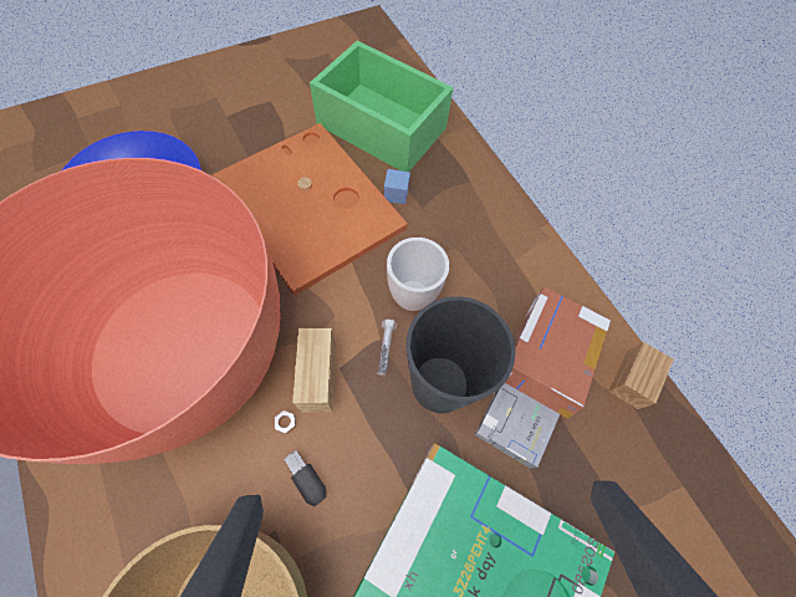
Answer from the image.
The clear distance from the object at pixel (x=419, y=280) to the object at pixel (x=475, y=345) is 3.1 cm.
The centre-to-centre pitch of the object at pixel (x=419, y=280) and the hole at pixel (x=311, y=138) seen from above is 22.5 cm.
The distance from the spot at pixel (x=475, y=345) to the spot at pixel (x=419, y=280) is 10.5 cm.
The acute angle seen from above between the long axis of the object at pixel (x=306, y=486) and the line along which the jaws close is 54 deg.
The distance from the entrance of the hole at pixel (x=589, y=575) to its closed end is 1.3 cm.
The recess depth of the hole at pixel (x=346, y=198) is 0.5 cm.
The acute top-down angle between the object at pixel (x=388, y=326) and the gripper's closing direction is 80 deg.
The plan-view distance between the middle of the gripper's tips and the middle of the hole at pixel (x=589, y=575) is 15.0 cm.
